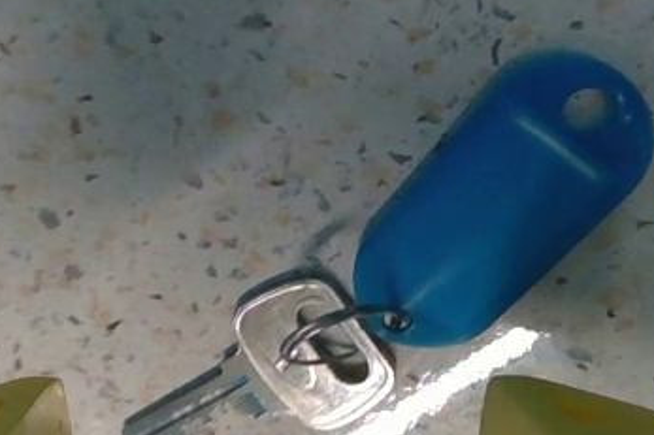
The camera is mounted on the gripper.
- Suppose an object were set at the exact midpoint of the blue-headed key seen at (551, 144) and the silver blade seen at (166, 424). Would it show up right of the blue-headed key seen at (551, 144) in the image?
[A] yes [B] no
- [B] no
- If the silver blade is the target, which direction of camera turn would correct the aim, right or left?
[A] left [B] right
- [A] left
- Suppose the picture is drawn on a screen starting at its bottom row. Which shows up first, the blue-headed key seen at (551, 144) or the silver blade?
[A] the silver blade [B] the blue-headed key
- [A] the silver blade
- Would the silver blade have a smaller row number than the blue-headed key seen at (551, 144) in an image array where row 0 is the top?
[A] yes [B] no
- [B] no
- Would a gripper starting at the right edge of the image have more or less risk of hitting the blue-headed key seen at (551, 144) than one at the left edge?
[A] more [B] less
- [A] more
